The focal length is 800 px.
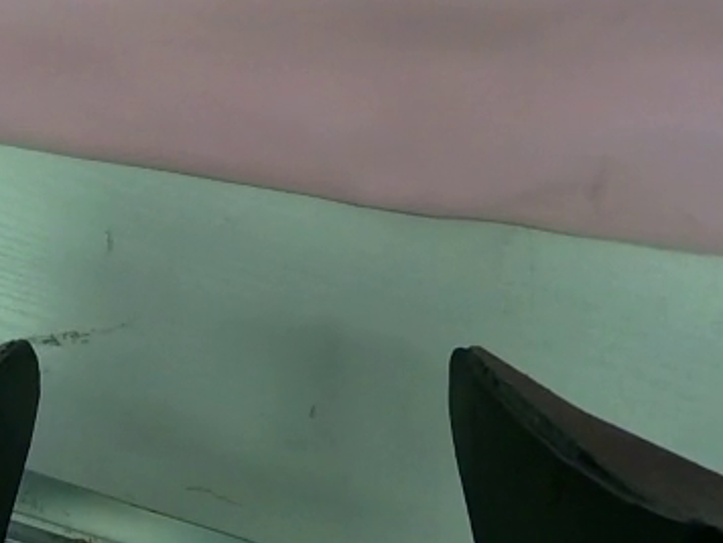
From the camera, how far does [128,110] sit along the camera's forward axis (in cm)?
19.9

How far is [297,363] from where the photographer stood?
0.720 ft

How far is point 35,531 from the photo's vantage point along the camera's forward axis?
0.227 meters

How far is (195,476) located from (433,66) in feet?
0.422

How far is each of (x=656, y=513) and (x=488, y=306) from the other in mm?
153

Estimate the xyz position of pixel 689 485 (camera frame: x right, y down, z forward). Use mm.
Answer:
(34, 22, 87)

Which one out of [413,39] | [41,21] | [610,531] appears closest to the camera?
[610,531]

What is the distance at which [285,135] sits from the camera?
20.9 cm

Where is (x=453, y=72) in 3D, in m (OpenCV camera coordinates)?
(0.024, -0.053, 0.216)

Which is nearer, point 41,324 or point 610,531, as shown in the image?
point 610,531

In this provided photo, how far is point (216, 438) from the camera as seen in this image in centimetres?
21.8

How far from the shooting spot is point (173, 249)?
0.208 meters

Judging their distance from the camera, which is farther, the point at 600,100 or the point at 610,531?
the point at 600,100

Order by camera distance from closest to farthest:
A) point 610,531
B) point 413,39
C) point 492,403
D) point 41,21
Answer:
point 610,531 → point 492,403 → point 41,21 → point 413,39

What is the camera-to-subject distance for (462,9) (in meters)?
0.214

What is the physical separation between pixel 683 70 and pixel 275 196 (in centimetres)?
11.8

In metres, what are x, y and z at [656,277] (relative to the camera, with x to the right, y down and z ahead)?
(0.084, 0.002, 0.238)

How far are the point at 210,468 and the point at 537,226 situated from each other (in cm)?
11.3

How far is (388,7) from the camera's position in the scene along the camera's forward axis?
21.0cm

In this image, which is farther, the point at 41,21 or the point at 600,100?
the point at 600,100

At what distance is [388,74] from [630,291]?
0.094 meters

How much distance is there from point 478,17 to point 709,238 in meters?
0.093

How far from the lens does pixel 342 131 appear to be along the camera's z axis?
0.212m
